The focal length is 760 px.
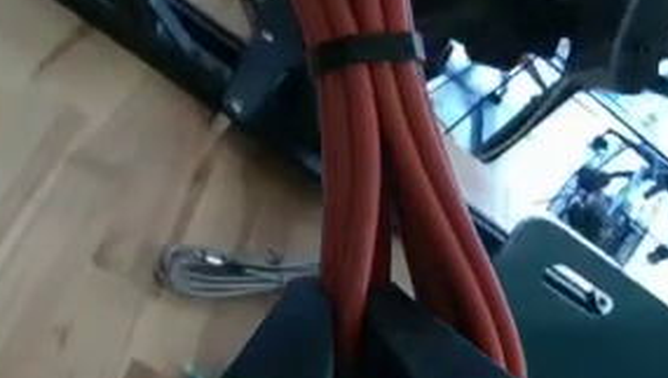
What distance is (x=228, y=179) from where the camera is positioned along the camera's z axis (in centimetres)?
51.7

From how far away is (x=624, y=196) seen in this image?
315.0cm

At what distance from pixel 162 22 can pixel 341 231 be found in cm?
46.0

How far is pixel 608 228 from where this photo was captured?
293.8 cm

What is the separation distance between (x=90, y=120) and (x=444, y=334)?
419 mm

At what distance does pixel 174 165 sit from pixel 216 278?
90mm

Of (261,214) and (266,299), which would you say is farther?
(261,214)

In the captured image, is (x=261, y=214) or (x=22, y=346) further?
(x=261, y=214)

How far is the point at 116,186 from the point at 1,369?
14.2cm

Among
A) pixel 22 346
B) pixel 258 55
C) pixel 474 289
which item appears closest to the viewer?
pixel 474 289

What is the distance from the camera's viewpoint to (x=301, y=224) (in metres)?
0.539

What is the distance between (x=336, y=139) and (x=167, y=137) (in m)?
0.420

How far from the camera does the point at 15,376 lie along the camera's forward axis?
34.0cm

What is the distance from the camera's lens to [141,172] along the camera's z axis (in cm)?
46.9

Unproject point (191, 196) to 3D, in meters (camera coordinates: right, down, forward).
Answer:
(-0.093, 0.004, 0.486)

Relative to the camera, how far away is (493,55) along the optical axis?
0.302 metres

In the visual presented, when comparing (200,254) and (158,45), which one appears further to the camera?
(158,45)

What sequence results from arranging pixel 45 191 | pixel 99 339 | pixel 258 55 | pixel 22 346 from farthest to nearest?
pixel 258 55 → pixel 45 191 → pixel 99 339 → pixel 22 346

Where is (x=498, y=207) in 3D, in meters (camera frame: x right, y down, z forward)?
(0.149, 0.017, 0.713)

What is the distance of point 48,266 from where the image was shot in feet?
1.268

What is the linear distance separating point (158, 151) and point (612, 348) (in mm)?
348

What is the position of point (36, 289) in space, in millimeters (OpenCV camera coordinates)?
(-151, 51, 373)

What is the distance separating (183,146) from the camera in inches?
20.03
